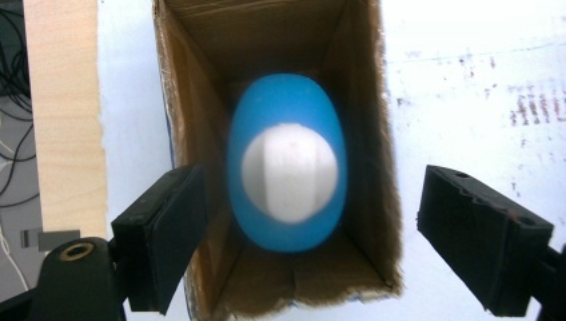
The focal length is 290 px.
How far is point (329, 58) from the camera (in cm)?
21.5
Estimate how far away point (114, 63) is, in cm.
30.1
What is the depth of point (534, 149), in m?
0.291
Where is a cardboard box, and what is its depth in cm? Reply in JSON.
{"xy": [230, 42], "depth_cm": 18.3}
